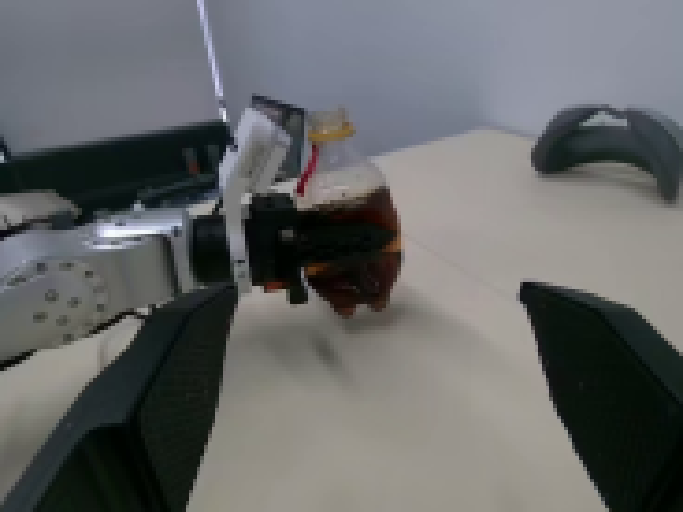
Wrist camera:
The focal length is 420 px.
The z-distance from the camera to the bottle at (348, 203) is 11.1 in.
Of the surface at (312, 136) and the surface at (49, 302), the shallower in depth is the surface at (49, 302).
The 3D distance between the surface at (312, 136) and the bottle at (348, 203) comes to 2.2 in.
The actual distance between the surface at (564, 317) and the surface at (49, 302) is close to 9.5 in.
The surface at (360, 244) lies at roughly 11.3 in from the camera.
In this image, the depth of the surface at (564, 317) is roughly 3.3 in.
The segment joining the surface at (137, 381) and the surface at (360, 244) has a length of 9.1 in.
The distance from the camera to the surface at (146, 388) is 2.4 in.
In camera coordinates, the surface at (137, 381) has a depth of 2.4 in.
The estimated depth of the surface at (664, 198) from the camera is 18.5 in.
